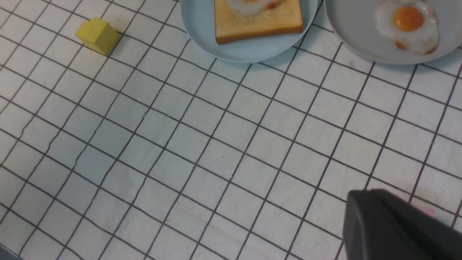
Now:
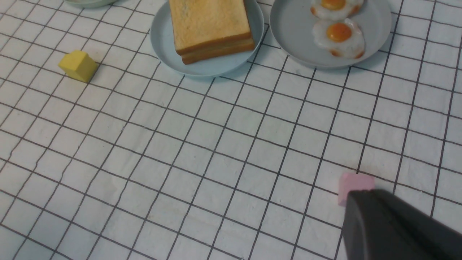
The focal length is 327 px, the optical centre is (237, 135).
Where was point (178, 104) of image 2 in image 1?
[208, 92]
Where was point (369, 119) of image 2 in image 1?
[434, 133]
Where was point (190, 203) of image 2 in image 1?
[214, 211]
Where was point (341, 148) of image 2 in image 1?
[396, 165]
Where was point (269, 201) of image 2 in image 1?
[303, 219]
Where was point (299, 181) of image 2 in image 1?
[341, 199]
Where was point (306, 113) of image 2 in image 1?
[358, 117]
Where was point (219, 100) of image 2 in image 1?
[255, 91]
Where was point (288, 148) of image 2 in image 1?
[331, 158]
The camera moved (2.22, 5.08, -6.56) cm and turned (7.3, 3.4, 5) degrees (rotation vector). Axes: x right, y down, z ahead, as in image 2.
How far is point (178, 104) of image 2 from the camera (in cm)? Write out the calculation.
Match in image 1: (208, 92)
Lens distortion: small
With the camera's turn undone = (208, 92) rotated by (-7.3, -3.4, -5) degrees = (187, 137)
Shift in y = 137 - 104 = 33 px
Pixels from centre = 137 - 135 = 2 px
Depth = (focal length * move down - pixels from centre * move ahead) / shift = (327 * 5.08 - 2 * (-6.56)) / 33 = (1661.16 - (-13.12)) / 33 = 1674.28 / 33 = 50.7 cm
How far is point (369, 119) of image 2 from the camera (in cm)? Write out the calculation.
Match in image 1: (434, 133)
Lens distortion: small
With the camera's turn undone = (434, 133) rotated by (-7.3, -3.4, -5) degrees = (410, 158)
Shift in x = 410 - 369 = 41 px
Pixels from centre = 410 - 237 = 173 px
Depth = (focal length * move right - pixels from centre * move ahead) / shift = (327 * 2.22 - 173 * (-6.56)) / 41 = (725.94 - (-1134.88)) / 41 = 1860.82 / 41 = 45.4 cm
